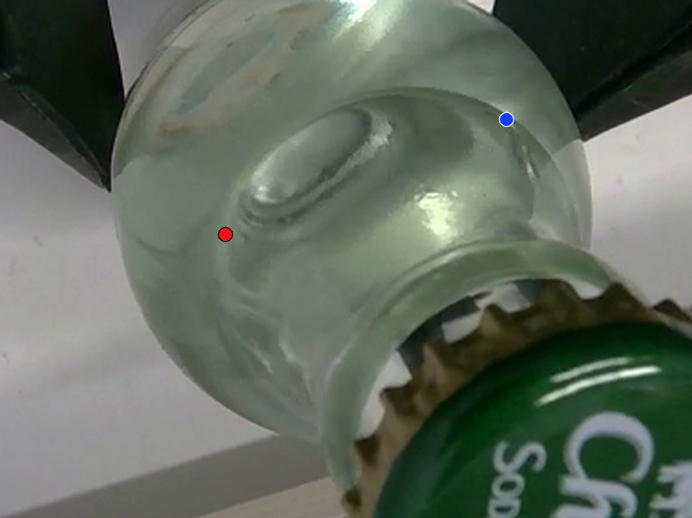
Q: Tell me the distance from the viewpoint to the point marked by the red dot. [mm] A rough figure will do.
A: about 90 millimetres
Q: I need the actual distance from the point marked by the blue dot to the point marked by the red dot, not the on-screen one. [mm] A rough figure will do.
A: about 37 millimetres
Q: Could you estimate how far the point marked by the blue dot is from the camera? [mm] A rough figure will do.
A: about 90 millimetres
